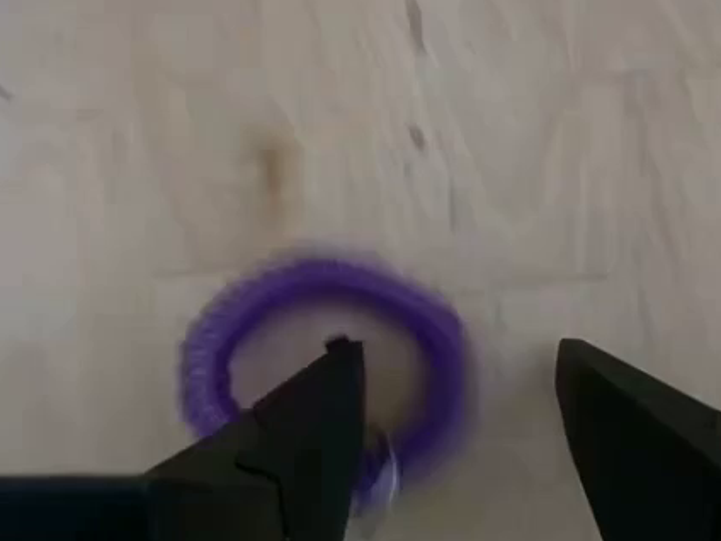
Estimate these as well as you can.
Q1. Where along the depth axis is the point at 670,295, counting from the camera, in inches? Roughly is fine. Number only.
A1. 4

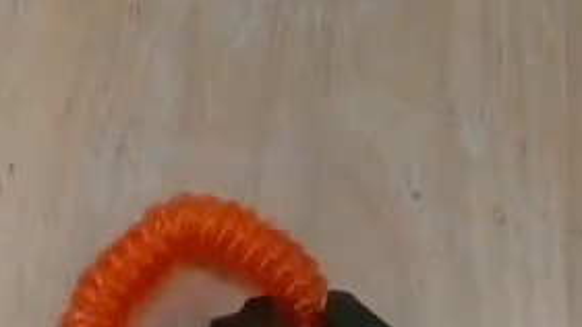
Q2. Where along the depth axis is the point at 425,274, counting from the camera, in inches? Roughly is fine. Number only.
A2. 4

